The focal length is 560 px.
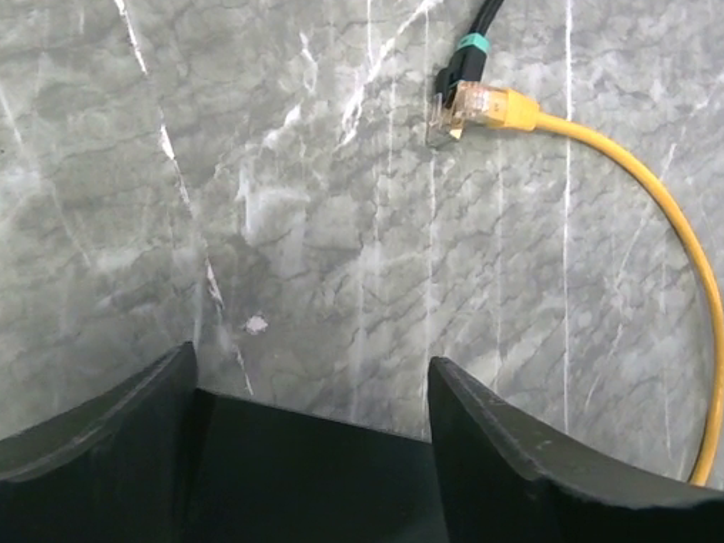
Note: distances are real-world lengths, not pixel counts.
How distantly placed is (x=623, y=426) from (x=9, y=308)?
0.248 m

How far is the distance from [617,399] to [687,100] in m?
0.168

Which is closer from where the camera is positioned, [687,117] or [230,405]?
[230,405]

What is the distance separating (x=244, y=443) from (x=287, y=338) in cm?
3.7

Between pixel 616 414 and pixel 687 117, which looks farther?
pixel 687 117

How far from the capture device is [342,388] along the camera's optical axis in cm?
17.8

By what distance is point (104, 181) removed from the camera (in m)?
0.144

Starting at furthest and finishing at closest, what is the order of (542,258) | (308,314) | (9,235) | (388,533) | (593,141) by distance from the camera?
(593,141) > (542,258) > (308,314) > (388,533) > (9,235)

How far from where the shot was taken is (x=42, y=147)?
5.40 inches

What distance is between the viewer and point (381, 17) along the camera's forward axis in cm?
19.9

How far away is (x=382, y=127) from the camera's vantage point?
0.195 meters

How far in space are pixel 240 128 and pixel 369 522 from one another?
119 millimetres

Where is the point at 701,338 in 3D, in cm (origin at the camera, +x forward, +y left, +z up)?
(29.7, -17.9, -3.6)

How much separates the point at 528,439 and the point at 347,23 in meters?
0.153

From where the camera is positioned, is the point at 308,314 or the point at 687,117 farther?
the point at 687,117

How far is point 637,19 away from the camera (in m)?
0.287

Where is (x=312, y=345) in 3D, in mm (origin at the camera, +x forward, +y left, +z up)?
(173, 15, -23)

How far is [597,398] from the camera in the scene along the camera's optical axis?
24.7cm

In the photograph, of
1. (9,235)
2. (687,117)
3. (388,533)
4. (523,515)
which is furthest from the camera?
(687,117)

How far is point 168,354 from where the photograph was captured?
0.136 meters

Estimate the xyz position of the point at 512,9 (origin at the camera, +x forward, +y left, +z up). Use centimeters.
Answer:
(23.6, -6.2, 10.8)

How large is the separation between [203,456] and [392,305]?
81 millimetres

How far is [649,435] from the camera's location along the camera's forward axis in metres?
0.266
